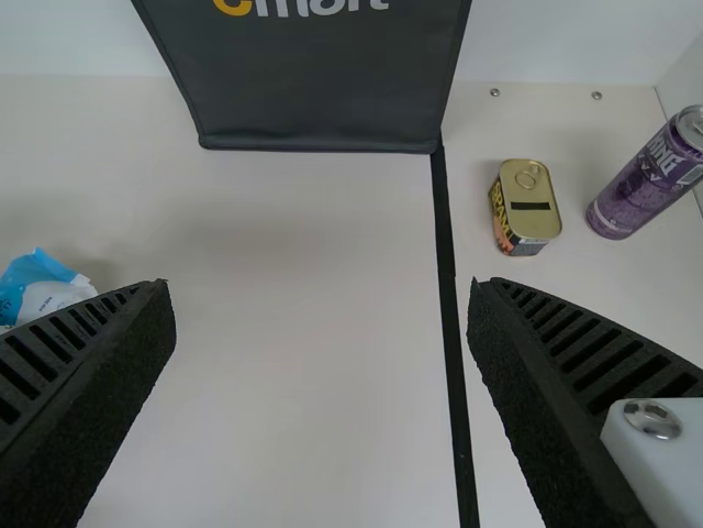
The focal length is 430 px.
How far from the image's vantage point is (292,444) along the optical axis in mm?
396

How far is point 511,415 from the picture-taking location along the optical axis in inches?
3.47

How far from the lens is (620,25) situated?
525 millimetres

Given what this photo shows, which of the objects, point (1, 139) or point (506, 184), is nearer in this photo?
point (506, 184)

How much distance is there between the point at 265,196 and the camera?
0.510 meters

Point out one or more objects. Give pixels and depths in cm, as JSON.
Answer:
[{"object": "purple can", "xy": [638, 197], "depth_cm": 42.8}]

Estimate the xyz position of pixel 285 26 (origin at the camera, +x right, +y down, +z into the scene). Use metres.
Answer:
(-0.061, -0.215, 0.391)

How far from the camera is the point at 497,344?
0.317ft

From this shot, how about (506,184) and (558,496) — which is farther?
(506,184)

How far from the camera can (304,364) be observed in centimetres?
42.8

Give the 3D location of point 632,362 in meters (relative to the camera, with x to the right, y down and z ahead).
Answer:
(0.051, 0.018, 0.077)

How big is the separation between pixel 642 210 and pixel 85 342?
0.499m

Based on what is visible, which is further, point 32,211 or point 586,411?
point 32,211

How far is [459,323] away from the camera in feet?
1.469

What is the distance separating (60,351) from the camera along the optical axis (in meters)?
0.083

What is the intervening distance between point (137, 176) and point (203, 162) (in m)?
0.080

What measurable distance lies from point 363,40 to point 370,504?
42.2cm

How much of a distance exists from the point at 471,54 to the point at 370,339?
397 mm
